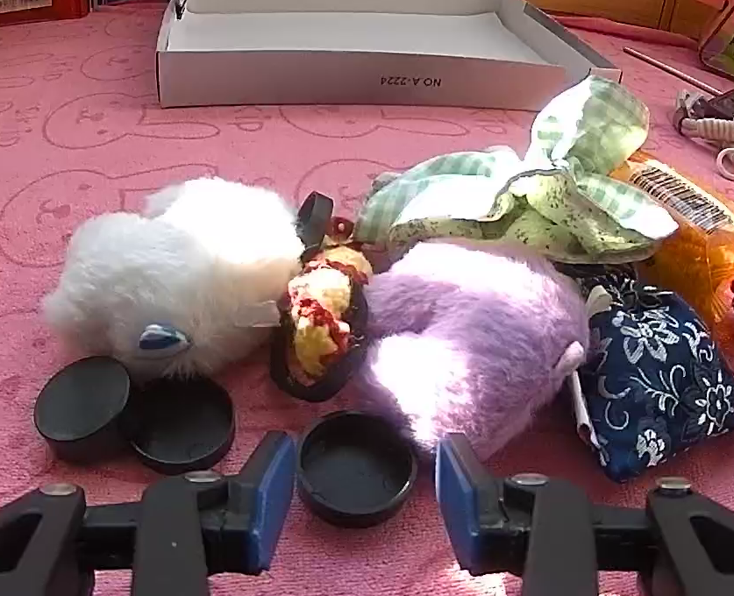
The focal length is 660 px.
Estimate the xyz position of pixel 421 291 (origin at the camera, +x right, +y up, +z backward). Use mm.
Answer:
(17, 2, -200)

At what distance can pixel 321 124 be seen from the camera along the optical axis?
0.357m

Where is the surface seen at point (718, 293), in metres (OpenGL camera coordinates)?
(0.139, 0.002, -0.233)

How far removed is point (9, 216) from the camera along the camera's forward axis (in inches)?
10.44

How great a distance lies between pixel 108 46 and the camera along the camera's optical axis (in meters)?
0.456

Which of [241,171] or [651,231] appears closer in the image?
[651,231]

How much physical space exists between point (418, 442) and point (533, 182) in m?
0.095

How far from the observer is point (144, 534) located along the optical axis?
0.267 feet

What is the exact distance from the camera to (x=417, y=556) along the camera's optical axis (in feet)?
0.539

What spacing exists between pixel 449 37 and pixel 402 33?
0.040 meters

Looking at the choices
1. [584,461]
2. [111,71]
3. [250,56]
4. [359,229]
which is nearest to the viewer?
[584,461]

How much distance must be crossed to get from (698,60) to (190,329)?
633 millimetres

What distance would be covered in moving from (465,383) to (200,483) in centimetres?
9.4

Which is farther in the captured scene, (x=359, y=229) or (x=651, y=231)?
(x=359, y=229)

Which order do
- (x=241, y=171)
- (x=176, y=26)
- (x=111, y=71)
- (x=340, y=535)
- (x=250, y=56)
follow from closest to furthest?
(x=340, y=535) → (x=241, y=171) → (x=250, y=56) → (x=111, y=71) → (x=176, y=26)

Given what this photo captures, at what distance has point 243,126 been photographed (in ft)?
1.142

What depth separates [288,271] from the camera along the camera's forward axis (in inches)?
7.92

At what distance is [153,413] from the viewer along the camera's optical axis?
0.604 feet

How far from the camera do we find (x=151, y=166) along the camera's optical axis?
30.7 cm

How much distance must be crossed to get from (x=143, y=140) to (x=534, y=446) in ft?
0.828

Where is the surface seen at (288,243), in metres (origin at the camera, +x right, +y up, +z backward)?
(-0.025, 0.018, -0.208)

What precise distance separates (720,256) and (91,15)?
1.820ft

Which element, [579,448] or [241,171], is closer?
[579,448]
